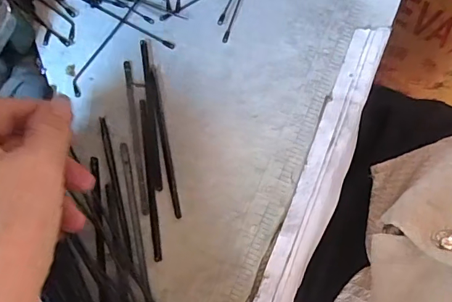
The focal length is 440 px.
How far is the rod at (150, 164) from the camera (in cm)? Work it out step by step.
Edge pixels: (145, 41), (159, 261)
Physical size ~ 13.3 cm
Size in pixels = sqrt((159 - 145)**2 + (261 - 41)**2) = 220 px
Depth = focal length * physical size / size in pixels = 440 * 13.3 / 220 = 26.6 cm
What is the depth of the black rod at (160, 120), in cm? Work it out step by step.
Edge pixels: (143, 40), (175, 217)
Physical size ~ 11.2 cm
Size in pixels = sqrt((175 - 143)**2 + (217 - 40)**2) = 180 px
Depth = focal length * physical size / size in pixels = 440 * 11.2 / 180 = 27.4 cm
